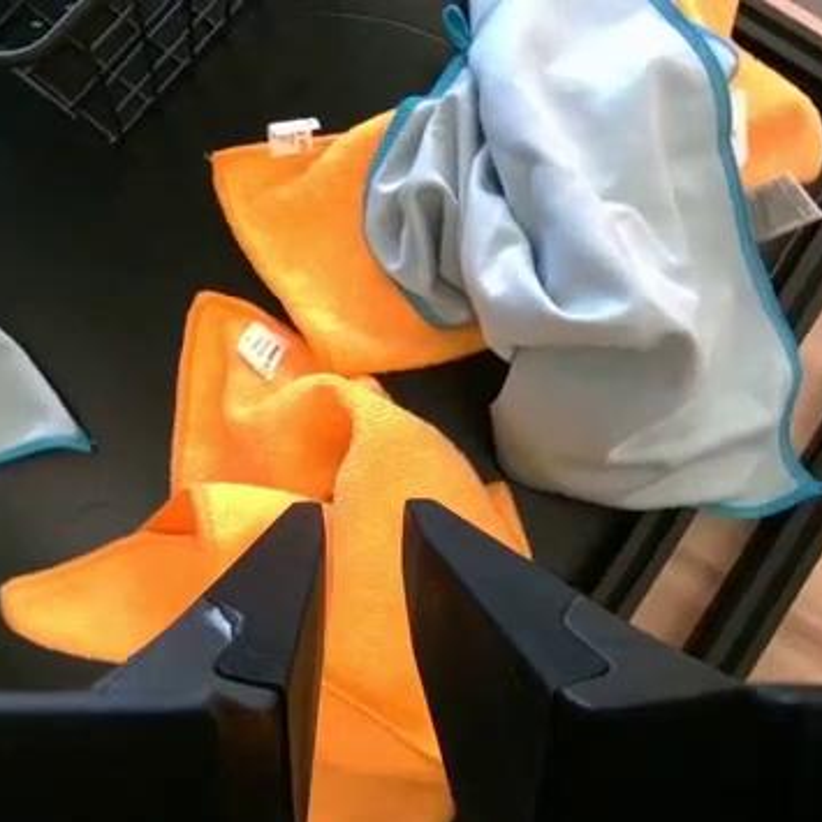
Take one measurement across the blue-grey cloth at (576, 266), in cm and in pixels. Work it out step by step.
True size ~ 15.2 cm
Opposite edges: (413, 301), (753, 230)
Size in the image = sqrt((753 - 413)**2 + (301 - 230)**2) = 347 px
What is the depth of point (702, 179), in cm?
31.7
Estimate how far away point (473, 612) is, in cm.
7.7
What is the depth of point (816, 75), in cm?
34.8
